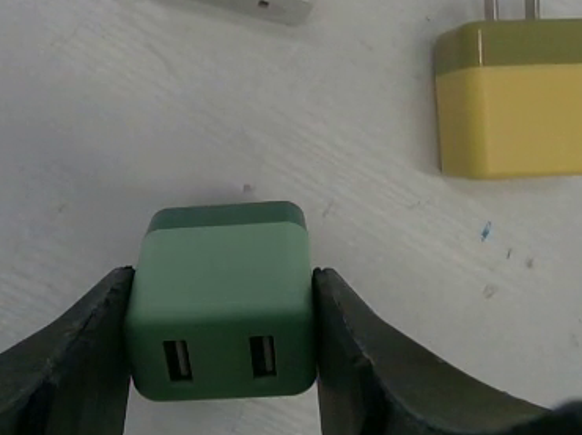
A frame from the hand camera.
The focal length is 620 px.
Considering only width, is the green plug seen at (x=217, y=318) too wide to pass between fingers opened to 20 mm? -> yes
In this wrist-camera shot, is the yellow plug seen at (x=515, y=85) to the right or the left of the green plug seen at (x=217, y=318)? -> right
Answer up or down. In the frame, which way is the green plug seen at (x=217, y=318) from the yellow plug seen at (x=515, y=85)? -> down
